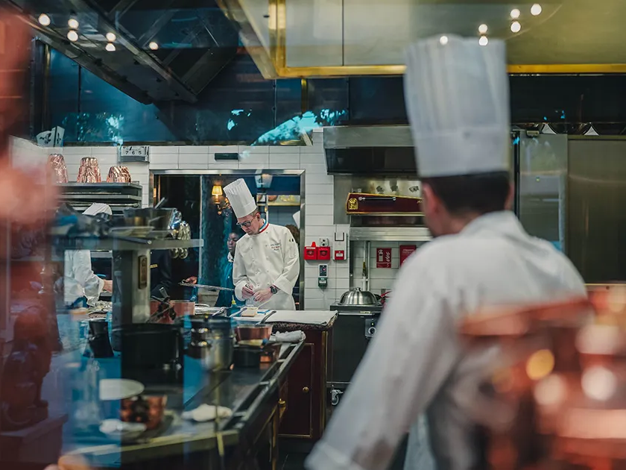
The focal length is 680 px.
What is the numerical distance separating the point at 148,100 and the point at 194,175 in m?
0.81

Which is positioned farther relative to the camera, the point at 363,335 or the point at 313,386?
the point at 363,335

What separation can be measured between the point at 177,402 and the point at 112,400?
0.60ft

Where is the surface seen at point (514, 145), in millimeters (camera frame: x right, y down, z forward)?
(1362, -609, 4738)

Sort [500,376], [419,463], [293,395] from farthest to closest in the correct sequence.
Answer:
[293,395] → [419,463] → [500,376]

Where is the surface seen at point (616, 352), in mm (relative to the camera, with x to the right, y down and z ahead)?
(512, 199, 1195)

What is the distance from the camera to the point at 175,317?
9.35ft

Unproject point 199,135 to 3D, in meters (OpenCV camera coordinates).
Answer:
(-1.03, -0.91, 6.15)

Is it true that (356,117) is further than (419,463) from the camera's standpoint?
Yes

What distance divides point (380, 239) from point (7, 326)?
165 inches

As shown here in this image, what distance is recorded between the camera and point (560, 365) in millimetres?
1200

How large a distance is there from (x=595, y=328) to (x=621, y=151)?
3.80 metres

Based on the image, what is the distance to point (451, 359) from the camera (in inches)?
51.2

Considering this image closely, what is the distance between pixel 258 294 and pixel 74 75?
2923 millimetres

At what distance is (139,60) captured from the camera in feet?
13.1

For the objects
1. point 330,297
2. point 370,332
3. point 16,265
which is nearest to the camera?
point 16,265

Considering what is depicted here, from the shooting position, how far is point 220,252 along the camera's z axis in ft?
20.6

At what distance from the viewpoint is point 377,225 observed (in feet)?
19.4

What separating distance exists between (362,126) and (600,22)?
174cm

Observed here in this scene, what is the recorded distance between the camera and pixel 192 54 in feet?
17.0

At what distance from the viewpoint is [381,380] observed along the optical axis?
1264 mm

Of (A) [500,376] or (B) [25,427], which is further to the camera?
(B) [25,427]

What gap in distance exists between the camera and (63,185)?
18.1 ft
